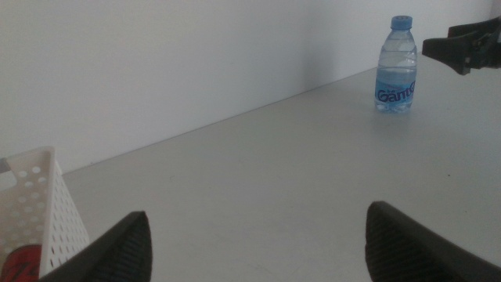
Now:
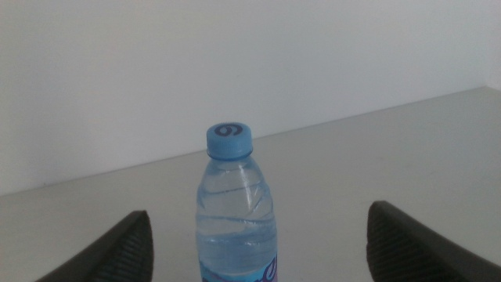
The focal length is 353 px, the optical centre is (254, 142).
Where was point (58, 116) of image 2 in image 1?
[90, 113]
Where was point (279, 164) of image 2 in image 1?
[268, 128]
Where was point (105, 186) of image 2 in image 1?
[134, 162]
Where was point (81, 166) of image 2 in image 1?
[112, 149]
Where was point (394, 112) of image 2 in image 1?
[360, 72]
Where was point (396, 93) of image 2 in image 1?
[360, 56]
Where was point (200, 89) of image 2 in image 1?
[198, 76]
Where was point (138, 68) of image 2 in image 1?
[147, 67]
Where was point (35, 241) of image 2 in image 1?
[95, 209]
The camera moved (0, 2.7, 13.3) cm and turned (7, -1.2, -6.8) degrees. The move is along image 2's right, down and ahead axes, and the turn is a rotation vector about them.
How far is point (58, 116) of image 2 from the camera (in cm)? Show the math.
Same point in image 1: (90, 113)
Lens distortion: small
Corrected for the turn = (90, 113) rotated by (-7, 1.2, 6.8) degrees = (102, 138)
Parallax in x = 102 - 58 = 44 px
Pixels from centre = 102 - 254 = -152 px
Depth = (focal length * move right - pixels from centre * move ahead) / parallax = (353 * 0 - (-152) * 13.3) / 44 = (0 - (-2021.6)) / 44 = 2021.6 / 44 = 45.9 cm
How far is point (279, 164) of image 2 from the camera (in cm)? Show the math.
Same point in image 1: (268, 128)
Lens distortion: small
Corrected for the turn = (268, 128) rotated by (-7, 1.2, 6.8) degrees = (274, 173)
Parallax in y = 173 - 164 = 9 px, too small to triangulate
Depth by eye ≈ 52.3 cm
